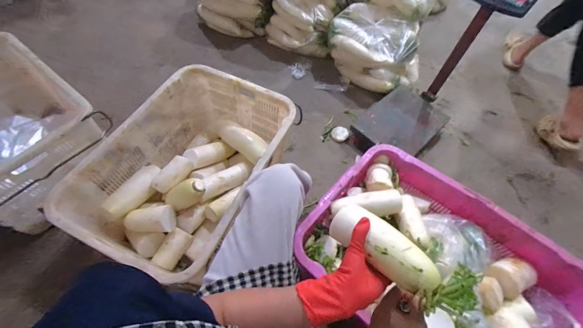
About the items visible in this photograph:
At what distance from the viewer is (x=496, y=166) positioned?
4.048 feet

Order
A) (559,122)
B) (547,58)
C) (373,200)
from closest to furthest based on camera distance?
(373,200) → (559,122) → (547,58)

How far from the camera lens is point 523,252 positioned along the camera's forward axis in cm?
78.5

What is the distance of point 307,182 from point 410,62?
0.908 meters

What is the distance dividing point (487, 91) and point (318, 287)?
64.46 inches

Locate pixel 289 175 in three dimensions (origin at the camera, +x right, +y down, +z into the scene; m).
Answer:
(-0.005, 0.026, 0.628)

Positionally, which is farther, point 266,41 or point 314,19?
point 266,41

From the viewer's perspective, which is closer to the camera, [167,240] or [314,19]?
[167,240]

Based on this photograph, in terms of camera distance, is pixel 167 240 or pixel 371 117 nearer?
pixel 167 240

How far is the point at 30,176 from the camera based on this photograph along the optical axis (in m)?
0.832

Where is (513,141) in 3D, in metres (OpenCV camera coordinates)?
(1.050, -0.104, 1.292)

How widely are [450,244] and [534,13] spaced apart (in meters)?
1.900

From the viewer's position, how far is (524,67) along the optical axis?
1.465m

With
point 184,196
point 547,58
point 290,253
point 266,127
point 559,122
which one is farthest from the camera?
point 547,58

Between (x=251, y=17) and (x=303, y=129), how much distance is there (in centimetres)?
67.7

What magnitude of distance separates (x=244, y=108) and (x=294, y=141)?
12.11 inches

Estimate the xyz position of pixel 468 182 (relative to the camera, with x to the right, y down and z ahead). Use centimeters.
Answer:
(73.3, 7.8, 113.0)

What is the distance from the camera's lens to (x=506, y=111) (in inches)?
56.88

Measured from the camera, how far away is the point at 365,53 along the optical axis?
127.8 centimetres

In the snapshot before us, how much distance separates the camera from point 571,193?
1179 mm

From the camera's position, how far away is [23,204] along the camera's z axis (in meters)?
0.883

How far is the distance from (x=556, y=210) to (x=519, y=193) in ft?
0.484

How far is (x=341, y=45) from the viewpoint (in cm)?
129.3
